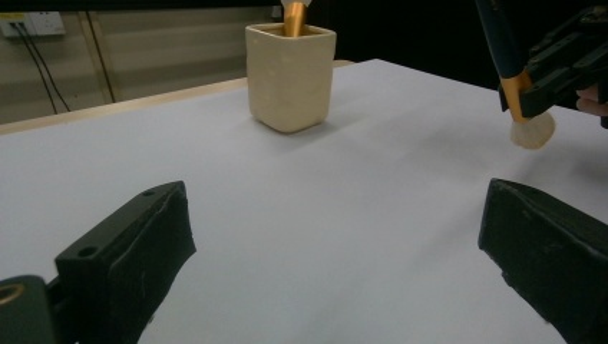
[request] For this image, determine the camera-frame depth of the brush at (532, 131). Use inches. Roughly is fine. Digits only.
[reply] 10
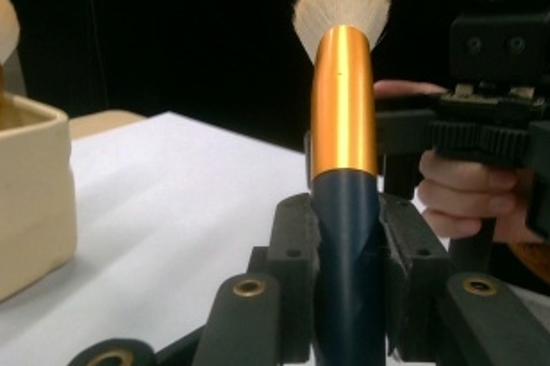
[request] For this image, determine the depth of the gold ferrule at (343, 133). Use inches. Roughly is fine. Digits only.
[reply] 3
